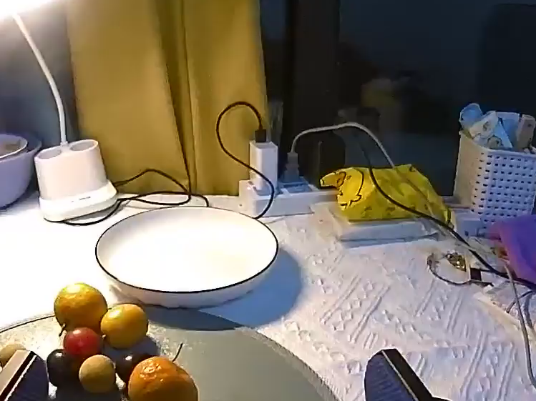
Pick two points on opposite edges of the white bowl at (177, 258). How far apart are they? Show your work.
Physical size ≈ 17.4 cm
Edges: (95, 254), (274, 260)
Apparent size = √((274 − 95)² + (260 − 254)²) = 179 px
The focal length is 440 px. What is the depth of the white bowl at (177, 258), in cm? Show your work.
Distance from the camera = focal length × physical size / apparent size = 440 × 17.4 / 179 = 42.8 cm
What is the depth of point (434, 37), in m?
0.57
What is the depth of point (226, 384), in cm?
29.4
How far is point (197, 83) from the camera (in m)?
0.55
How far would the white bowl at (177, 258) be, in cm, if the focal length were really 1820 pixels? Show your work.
Distance from the camera = focal length × physical size / apparent size = 1820 × 17.4 / 179 = 176.9 cm
